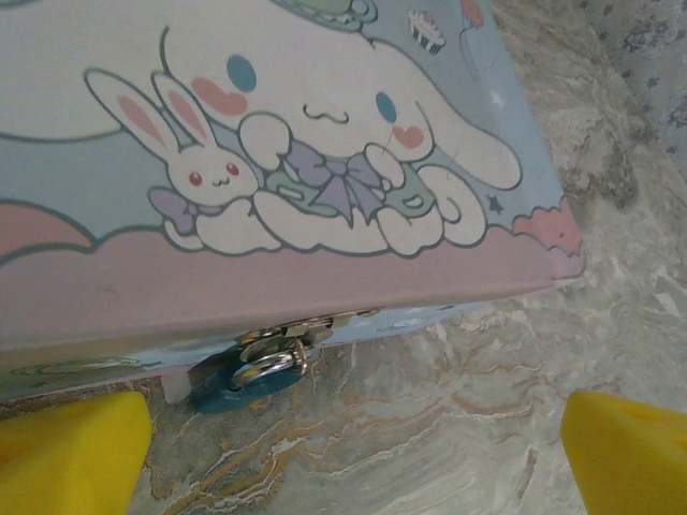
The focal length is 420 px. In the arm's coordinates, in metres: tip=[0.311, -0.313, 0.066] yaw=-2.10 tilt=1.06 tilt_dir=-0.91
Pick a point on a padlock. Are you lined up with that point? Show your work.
Padlock: at (228, 391)
Going straight down, the gripper lands at: (268, 435)
Gap right in the picture ≈ -0.021 m
Gap up in the picture ≈ 0.008 m
Picture right, in the arm's axes = (cos(yaw), sin(yaw)) = (cos(-2.10), sin(-2.10)) = (-0.505, -0.863)
Picture up, in the arm's axes = (-sin(yaw), cos(yaw)) = (0.863, -0.505)
Move = gap right * picture right + gap up * picture up = -0.021 * (-0.505, -0.863) + 0.008 * (0.863, -0.505) = (0.018, 0.014) m
Goal = tip + move = (0.311, -0.313) + (0.018, 0.014) = (0.329, -0.299) m
Distance to move = sqrt(0.018^2 + 0.014^2) = 0.023 m
Lined up (within 0.02 m)? 0.023 >= 0.02, so no
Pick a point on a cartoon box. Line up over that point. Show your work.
Cartoon box: at (322, 160)
Going straight down, the gripper lands at: (268, 435)
Gap right in the picture ≈ -0.025 m, after correcting for the viewing angle (in raw pixels, the point is right of the landing spot)
Gap up in the picture ≈ 0.042 m
Picture right, in the arm's axes = (cos(yaw), sin(yaw)) = (cos(-2.10), sin(-2.10)) = (-0.505, -0.863)
Picture up, in the arm's axes = (-sin(yaw), cos(yaw)) = (0.863, -0.505)
Move = gap right * picture right + gap up * picture up = -0.025 * (-0.505, -0.863) + 0.042 * (0.863, -0.505) = (0.049, 0.000) m
Goal = tip + move = (0.311, -0.313) + (0.049, 0.000) = (0.360, -0.313) m
Distance to move = sqrt(0.049^2 + 0.000^2) = 0.049 m
Lined up to begin with (within 0.02 m)? 0.049 >= 0.02, so no
